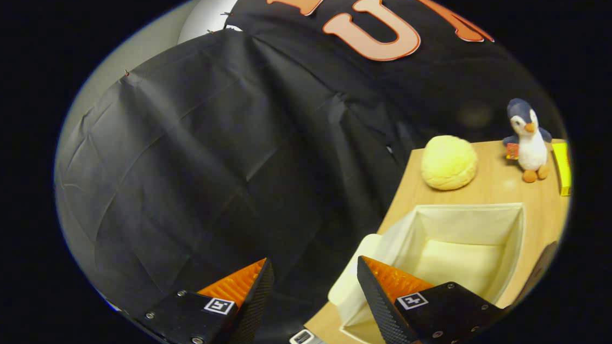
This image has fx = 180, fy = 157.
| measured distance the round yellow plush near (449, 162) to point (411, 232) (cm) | 25.4 |
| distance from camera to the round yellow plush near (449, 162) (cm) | 34.5 |
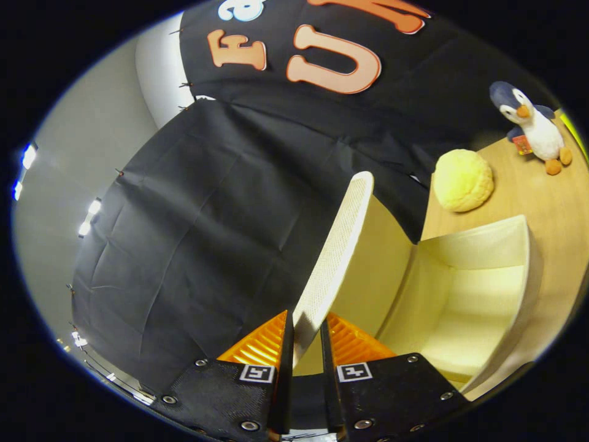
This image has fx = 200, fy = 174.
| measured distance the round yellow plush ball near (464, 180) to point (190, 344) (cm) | 108.8 |
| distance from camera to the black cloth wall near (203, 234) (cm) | 75.9 |
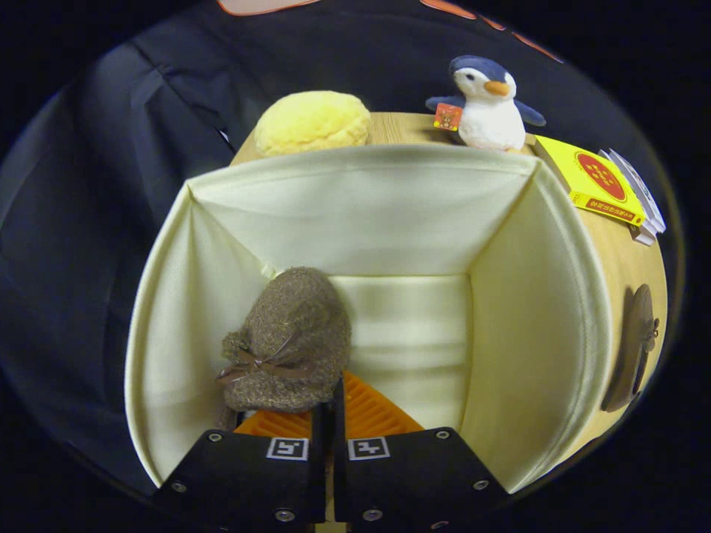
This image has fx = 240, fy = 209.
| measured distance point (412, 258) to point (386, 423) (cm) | 15.3 |
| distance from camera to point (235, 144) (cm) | 63.3 |
